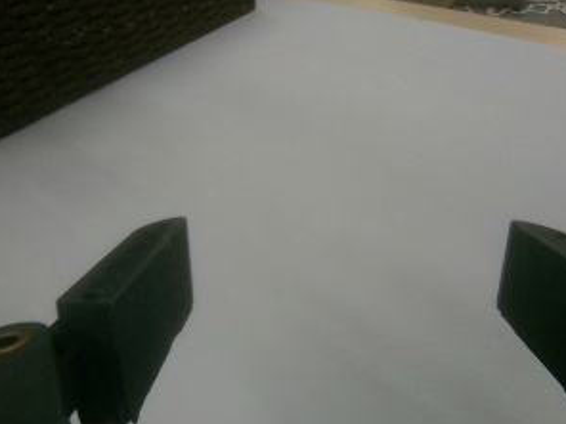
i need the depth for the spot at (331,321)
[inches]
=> About 8.2 inches.
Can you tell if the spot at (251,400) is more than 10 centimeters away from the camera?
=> Yes.
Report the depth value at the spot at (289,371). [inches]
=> About 7.6 inches.
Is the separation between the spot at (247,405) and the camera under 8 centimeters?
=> No.
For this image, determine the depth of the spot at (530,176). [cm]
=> About 26.4 centimeters.
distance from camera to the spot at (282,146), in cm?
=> About 31.9 centimeters.
